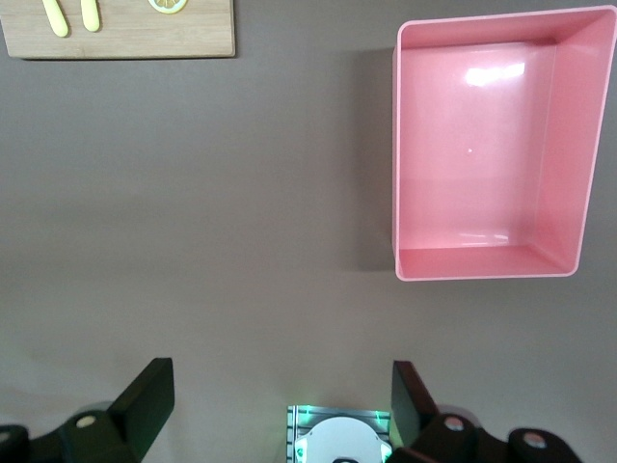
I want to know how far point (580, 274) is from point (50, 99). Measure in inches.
Estimated: 34.6 in.

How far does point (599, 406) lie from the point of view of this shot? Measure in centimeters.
It's roughly 66.7 cm from the lens.

